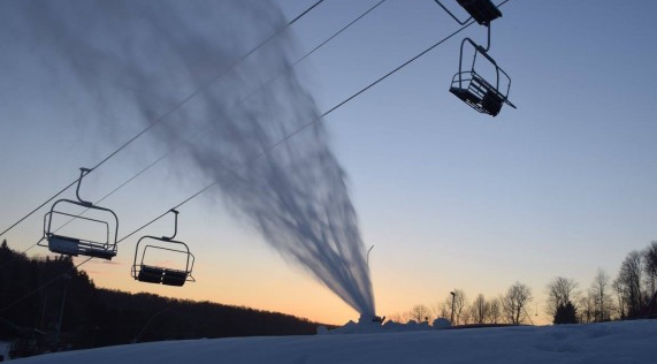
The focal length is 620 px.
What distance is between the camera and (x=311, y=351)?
23.0 feet

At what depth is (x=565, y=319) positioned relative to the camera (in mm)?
70559

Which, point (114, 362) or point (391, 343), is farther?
point (114, 362)

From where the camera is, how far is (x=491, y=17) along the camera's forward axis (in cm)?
963

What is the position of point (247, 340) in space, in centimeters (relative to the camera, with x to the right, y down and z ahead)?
(-112, 220, 866)

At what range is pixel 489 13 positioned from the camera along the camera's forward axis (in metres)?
9.57

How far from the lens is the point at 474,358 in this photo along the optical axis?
5833 millimetres

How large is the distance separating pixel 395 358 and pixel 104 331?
261 ft

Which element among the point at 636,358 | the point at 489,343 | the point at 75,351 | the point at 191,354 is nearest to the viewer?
the point at 636,358

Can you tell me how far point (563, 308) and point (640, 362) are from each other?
261 ft

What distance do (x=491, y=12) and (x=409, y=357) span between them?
5827mm

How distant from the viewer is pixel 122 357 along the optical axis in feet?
27.8

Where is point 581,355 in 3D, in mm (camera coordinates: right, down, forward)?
(2322, 1587, 5605)

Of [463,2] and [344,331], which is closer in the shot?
[463,2]

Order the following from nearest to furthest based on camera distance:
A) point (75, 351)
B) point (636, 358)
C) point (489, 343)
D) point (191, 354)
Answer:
point (636, 358), point (489, 343), point (191, 354), point (75, 351)

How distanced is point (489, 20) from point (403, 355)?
575 cm

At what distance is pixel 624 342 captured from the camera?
584cm

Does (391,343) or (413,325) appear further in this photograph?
(413,325)

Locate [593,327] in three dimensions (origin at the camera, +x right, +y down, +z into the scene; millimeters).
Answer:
(2994, 1646, 6909)

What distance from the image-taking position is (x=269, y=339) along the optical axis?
28.2ft

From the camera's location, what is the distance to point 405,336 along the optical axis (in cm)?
735

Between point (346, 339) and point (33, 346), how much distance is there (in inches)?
2001

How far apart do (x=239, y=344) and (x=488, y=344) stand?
133 inches
